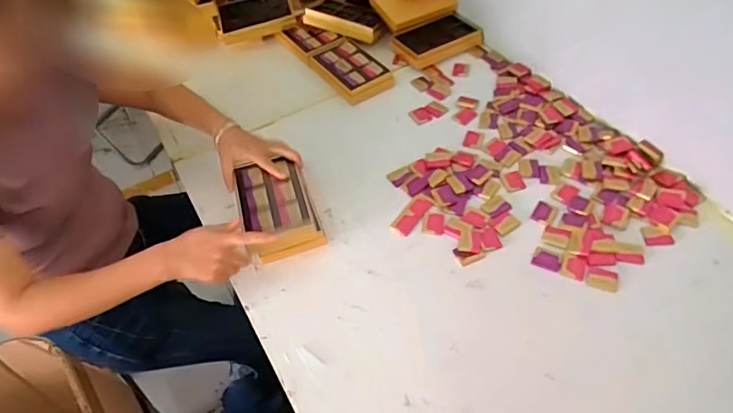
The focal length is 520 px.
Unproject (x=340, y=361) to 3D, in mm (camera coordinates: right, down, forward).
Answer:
(-35, 209, 707)

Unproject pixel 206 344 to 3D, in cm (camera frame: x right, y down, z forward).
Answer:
(-32.1, 27.7, 105.3)

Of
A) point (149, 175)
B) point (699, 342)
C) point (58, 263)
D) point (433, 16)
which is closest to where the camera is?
point (699, 342)

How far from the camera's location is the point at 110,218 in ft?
3.319

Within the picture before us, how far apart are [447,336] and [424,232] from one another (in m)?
0.181

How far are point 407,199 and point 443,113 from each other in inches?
9.57

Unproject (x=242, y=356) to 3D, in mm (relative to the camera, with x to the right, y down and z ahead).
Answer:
(-267, 322, 1126)

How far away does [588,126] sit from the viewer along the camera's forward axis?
956 mm

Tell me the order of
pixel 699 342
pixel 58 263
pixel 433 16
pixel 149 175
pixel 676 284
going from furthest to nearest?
pixel 149 175 > pixel 433 16 > pixel 58 263 > pixel 676 284 > pixel 699 342

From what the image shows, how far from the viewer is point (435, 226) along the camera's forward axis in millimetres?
840

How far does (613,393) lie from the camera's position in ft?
2.124

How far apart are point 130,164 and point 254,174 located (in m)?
1.555

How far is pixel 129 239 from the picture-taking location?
1040 millimetres

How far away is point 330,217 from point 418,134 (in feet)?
0.830

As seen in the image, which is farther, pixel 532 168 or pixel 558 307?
pixel 532 168

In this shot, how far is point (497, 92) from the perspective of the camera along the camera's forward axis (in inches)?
41.80

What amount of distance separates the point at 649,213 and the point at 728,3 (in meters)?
0.475

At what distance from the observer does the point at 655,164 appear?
0.881 metres

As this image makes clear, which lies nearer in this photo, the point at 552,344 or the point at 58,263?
the point at 552,344

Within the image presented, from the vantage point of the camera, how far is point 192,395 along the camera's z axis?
1.461 m

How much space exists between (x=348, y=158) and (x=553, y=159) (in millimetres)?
364

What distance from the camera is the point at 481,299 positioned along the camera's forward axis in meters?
0.752

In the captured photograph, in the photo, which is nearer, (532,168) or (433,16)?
(532,168)
